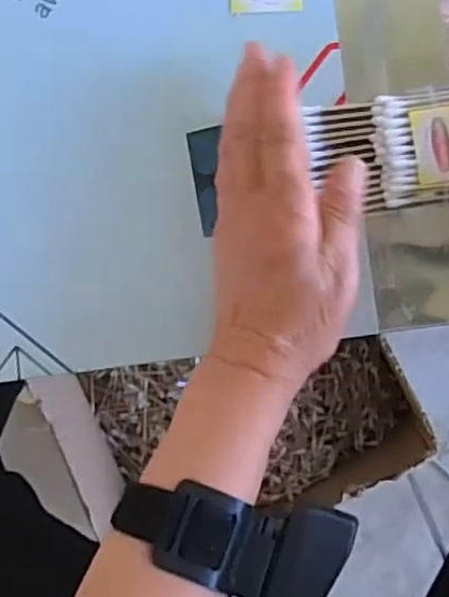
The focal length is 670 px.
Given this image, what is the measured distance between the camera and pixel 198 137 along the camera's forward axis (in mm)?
367

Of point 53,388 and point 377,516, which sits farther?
point 377,516

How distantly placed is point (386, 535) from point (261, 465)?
22.19 inches

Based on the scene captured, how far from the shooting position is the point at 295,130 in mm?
308

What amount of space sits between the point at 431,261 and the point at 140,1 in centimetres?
21.8

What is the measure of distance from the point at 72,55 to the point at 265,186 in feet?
0.51

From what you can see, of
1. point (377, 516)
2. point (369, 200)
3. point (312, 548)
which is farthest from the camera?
point (377, 516)

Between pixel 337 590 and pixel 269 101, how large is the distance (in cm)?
68.0

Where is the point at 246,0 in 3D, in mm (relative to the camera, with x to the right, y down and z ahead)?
(12, -165, 358)

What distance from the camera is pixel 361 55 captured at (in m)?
0.35

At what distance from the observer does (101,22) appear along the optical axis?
371mm

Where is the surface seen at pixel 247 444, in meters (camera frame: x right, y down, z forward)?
(0.010, 0.064, 0.306)

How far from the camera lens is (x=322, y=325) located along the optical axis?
307mm

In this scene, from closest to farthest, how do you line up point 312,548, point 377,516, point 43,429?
point 312,548 → point 43,429 → point 377,516

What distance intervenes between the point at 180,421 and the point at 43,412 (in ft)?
1.43

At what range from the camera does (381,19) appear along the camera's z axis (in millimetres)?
349

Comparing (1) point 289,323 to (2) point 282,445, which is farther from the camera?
(2) point 282,445

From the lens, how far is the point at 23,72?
381mm

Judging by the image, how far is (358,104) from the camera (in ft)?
1.15

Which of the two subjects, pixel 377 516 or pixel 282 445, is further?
pixel 377 516

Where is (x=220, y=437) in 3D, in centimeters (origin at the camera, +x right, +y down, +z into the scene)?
(-0.2, 6.1, 30.6)

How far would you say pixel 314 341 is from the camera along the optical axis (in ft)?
1.02
